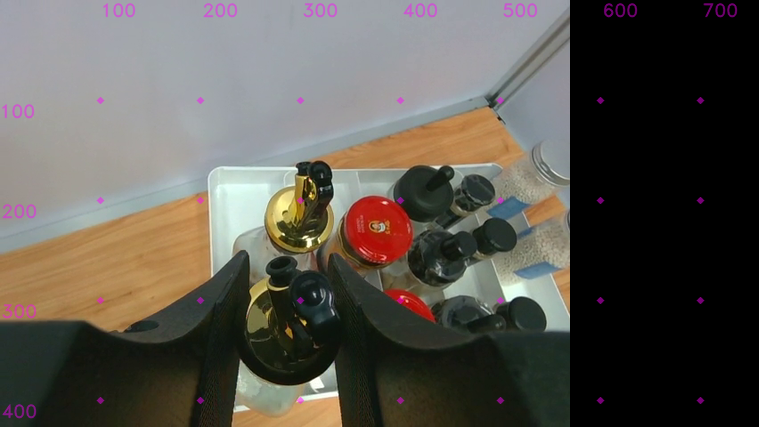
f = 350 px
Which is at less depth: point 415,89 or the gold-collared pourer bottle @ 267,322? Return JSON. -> {"estimate": "gold-collared pourer bottle @ 267,322"}
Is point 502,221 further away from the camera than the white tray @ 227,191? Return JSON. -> {"estimate": false}
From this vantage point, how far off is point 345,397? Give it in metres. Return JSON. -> {"estimate_m": 0.104}
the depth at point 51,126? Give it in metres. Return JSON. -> {"estimate_m": 0.298}
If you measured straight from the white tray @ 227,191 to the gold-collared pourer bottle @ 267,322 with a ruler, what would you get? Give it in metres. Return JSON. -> {"estimate_m": 0.363}
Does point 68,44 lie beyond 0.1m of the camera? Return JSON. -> {"estimate": true}
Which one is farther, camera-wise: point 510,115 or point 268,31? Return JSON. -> {"estimate": "point 510,115"}
